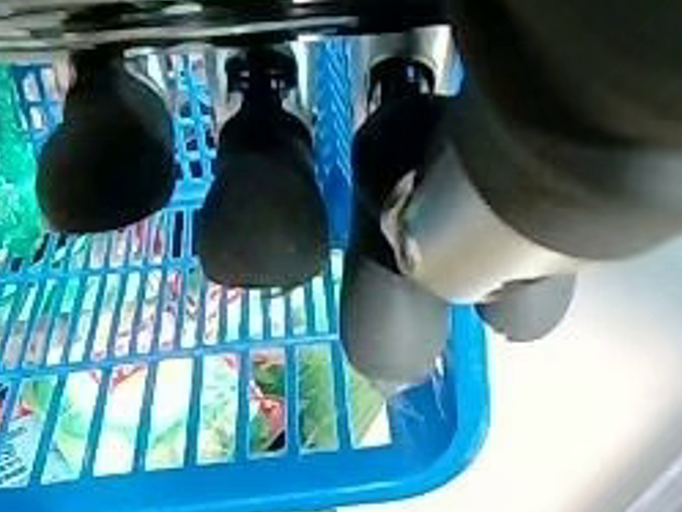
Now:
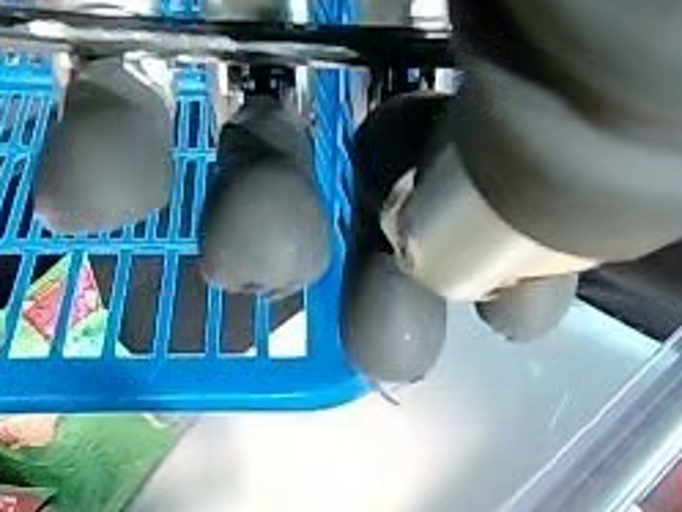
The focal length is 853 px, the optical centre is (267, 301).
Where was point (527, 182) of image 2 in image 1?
on the gripper
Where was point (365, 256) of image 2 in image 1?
on the gripper
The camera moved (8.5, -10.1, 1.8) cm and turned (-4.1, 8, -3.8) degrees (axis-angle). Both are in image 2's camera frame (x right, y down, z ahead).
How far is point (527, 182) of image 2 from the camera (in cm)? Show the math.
In image 1: it moves with the camera, so can't triangulate
Estimated depth: about 8.2 cm
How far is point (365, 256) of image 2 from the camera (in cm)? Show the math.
In image 1: it moves with the camera, so can't triangulate
Estimated depth: about 12.2 cm
